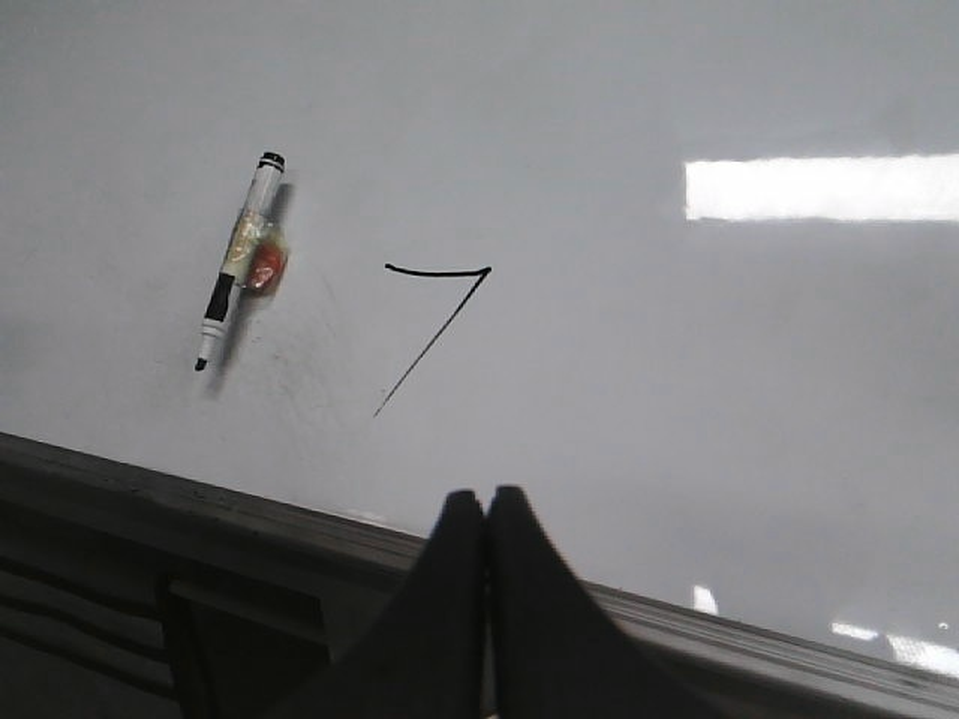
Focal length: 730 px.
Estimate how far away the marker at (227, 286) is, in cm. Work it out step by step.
Physical size ≈ 13.8 cm
Edges: (196, 370), (277, 152)
Apparent size = √((277 - 196)² + (370 - 152)²) = 233 px
Distance = focal length · physical size / apparent size = 730 · 13.8 / 233 = 43.2 cm
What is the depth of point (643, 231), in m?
0.365
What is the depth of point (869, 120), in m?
0.339
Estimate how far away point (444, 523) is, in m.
0.097
